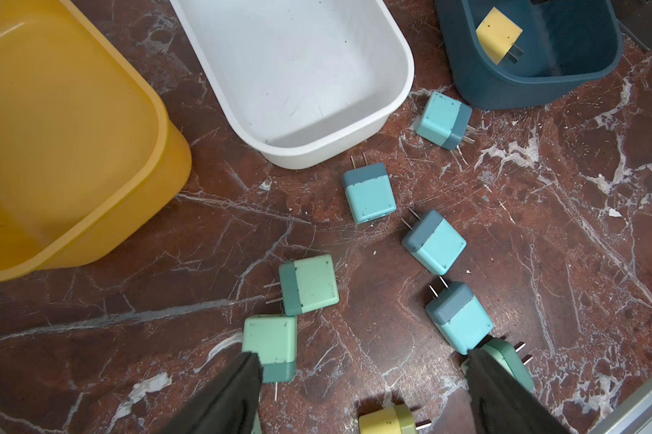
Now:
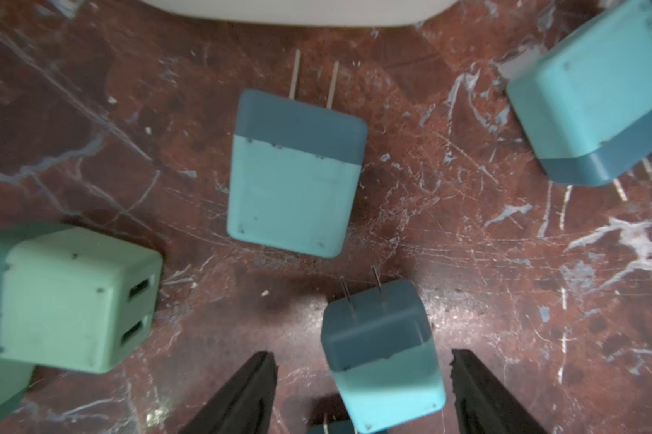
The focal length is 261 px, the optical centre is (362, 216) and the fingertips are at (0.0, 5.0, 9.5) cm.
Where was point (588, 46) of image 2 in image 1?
[430, 109]
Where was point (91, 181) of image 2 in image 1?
[292, 243]
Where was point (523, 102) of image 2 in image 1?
[423, 133]
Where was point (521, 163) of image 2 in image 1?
[437, 151]
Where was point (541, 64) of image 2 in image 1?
[421, 120]
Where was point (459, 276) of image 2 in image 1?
[443, 202]
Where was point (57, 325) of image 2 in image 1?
[318, 284]
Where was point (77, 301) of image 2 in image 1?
[321, 270]
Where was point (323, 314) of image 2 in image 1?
[401, 246]
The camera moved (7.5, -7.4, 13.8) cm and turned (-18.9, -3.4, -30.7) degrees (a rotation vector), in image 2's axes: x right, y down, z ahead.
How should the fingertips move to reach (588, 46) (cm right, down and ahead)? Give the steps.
Match in image 1: (430, 109)
Lens distortion: small, but non-square pixels can throw off triangulation
Estimated depth: about 8.2 cm
Right of the camera: about 7.2 cm
Down from the camera: about -5.1 cm
From the fingertips = (right, down, depth) - fingertips = (7.2, -5.1, 8.2) - (0.0, 5.0, 9.5) = (7.2, -10.1, -1.3) cm
Would closing now pinch that exact spot? no
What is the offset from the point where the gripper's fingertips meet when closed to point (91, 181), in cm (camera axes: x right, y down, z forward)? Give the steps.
Match in image 1: (292, 243)
Lens distortion: small
Without the rotation = (292, 243) rotated by (18.9, 3.4, 30.7) degrees = (324, 123)
Disparity in x = 324 - 91 = 233 px
Pixels from centre = 324 - 362 = -38 px
Depth = (focal length * move right - pixels from centre * move ahead) / disparity = (261 * 7.5 - (-38) * 13.8) / 233 = (1957.5 - (-524.4)) / 233 = 2481.9 / 233 = 10.7 cm
Right of the camera = (x - centre x) * depth / focal length = (91 - 362) * 10.7 / 261 = -11.1 cm
Down from the camera = (y - centre y) * depth / focal length = (181 - 216) * 10.7 / 261 = -1.4 cm
From the fingertips = (right, down, depth) - fingertips = (-11.1, -1.4, 10.7) - (0.0, 5.0, 9.5) = (-11.1, -6.4, 1.2) cm
Would closing now pinch that exact spot? no
